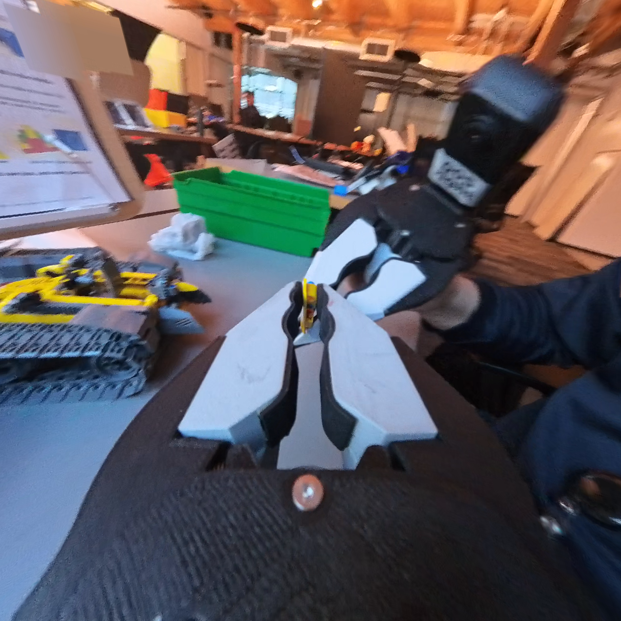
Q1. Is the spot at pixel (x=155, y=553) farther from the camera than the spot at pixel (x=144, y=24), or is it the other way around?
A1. The spot at pixel (x=144, y=24)

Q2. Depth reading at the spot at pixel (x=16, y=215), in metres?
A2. ~0.283 m

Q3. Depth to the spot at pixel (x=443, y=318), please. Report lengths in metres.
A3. ~0.350 m

